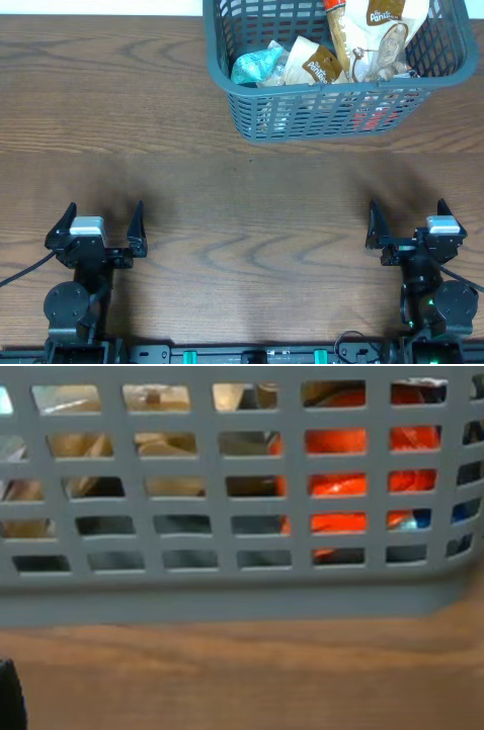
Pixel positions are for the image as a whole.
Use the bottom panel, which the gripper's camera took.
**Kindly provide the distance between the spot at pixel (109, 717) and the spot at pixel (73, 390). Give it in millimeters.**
150

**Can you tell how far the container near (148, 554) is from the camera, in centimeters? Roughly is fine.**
33

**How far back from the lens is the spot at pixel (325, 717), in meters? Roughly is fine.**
0.31

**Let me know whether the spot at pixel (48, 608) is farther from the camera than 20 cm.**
Yes.

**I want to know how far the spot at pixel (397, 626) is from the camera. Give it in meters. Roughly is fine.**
0.35

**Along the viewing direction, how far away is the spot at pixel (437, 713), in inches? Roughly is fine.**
12

